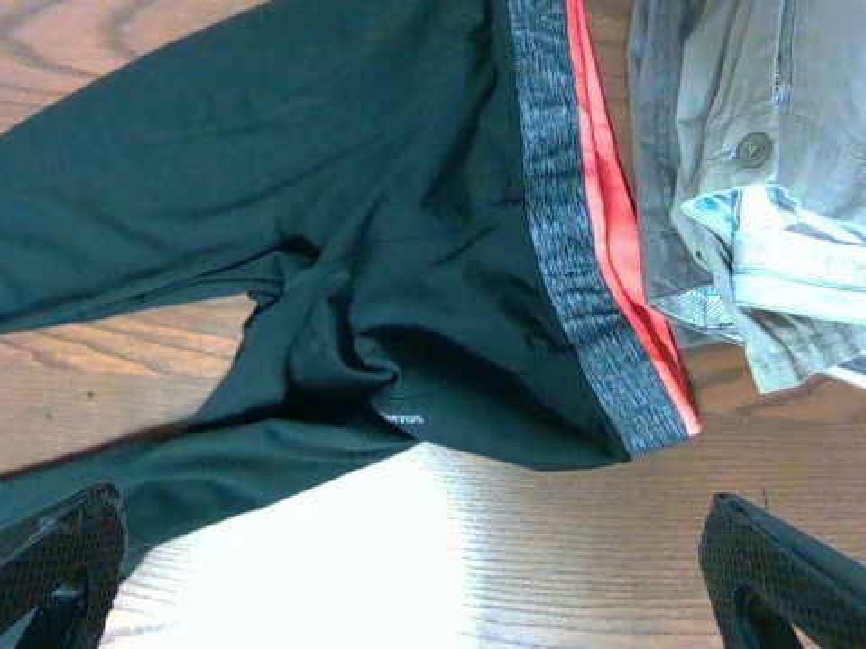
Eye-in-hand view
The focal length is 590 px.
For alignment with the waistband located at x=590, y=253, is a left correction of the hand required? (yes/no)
no
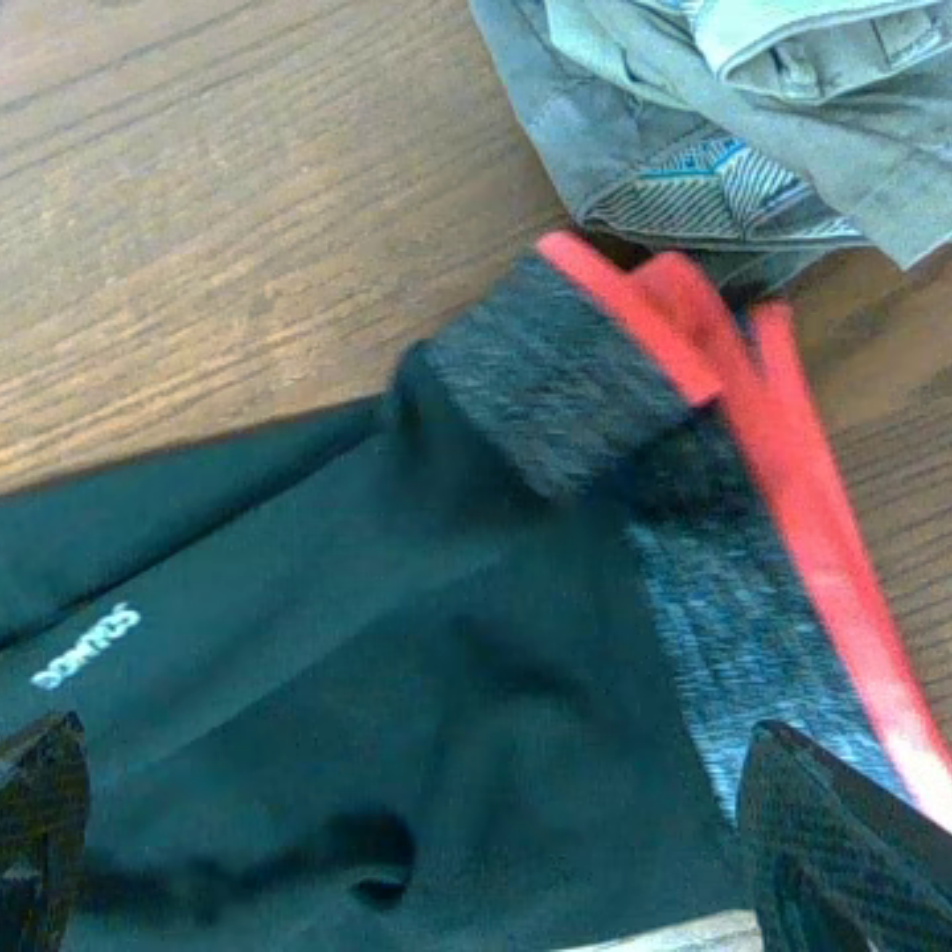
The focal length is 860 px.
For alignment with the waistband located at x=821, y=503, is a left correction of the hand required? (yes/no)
no
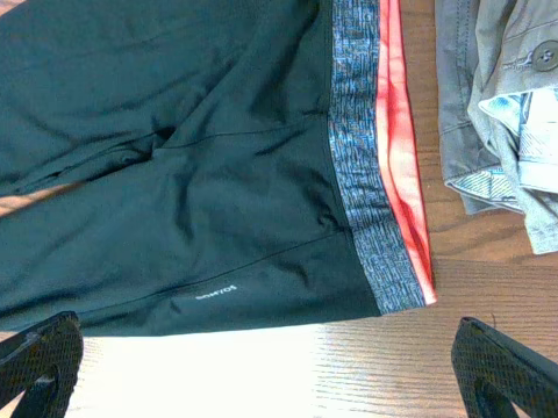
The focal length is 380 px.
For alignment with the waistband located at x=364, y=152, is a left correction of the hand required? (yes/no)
no
